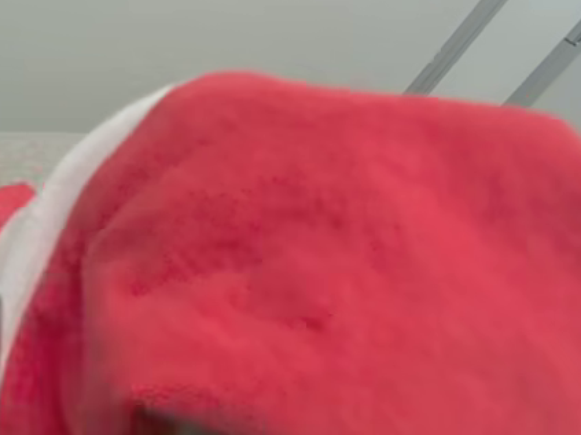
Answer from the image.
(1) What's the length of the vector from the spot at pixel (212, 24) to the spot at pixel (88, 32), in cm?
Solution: Roughly 16.7 centimeters.
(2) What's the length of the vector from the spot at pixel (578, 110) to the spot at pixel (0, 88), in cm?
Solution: Roughly 78.2 centimeters.
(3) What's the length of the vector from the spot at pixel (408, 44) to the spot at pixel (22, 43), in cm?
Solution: Roughly 66.3 centimeters.
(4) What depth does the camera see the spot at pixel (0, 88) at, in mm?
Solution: Approximately 661 millimeters.
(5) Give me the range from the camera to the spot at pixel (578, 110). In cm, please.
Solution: The spot at pixel (578, 110) sits about 106.8 centimeters away.
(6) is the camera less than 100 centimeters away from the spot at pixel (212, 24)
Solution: yes
